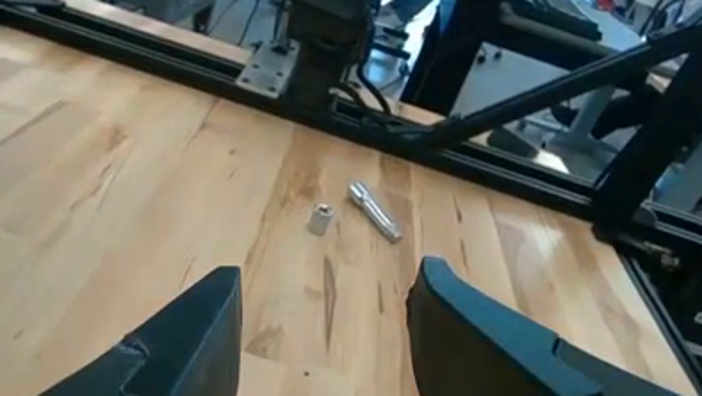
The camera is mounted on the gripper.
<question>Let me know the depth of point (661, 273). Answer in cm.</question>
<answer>Approx. 71.1 cm</answer>
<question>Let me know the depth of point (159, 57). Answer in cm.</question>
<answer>Approx. 63.7 cm</answer>
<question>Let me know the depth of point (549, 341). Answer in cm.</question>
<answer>Approx. 8.0 cm</answer>
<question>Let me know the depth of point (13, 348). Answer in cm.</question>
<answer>Approx. 28.6 cm</answer>
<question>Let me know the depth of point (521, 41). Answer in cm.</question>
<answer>Approx. 112.4 cm</answer>
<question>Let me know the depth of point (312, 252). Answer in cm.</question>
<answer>Approx. 45.7 cm</answer>
